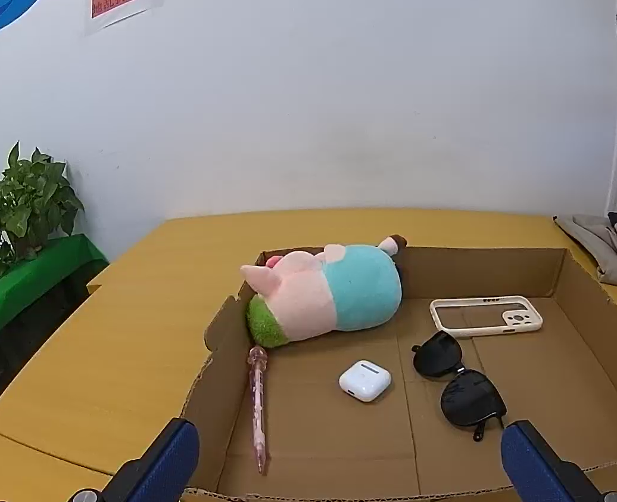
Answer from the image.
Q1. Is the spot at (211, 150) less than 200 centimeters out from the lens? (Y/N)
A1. Y

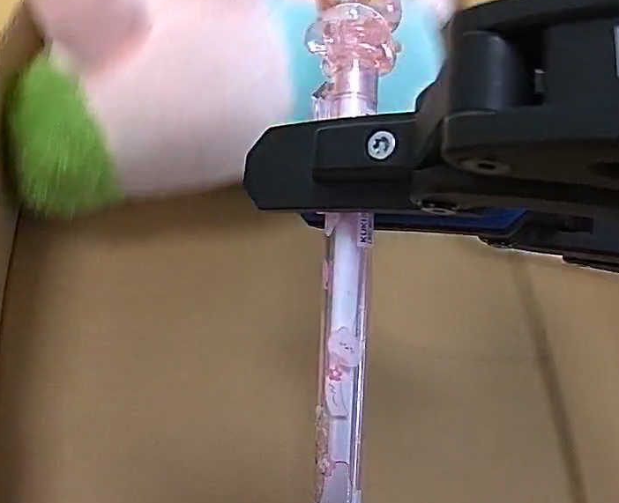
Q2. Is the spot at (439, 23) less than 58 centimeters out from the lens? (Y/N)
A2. Y

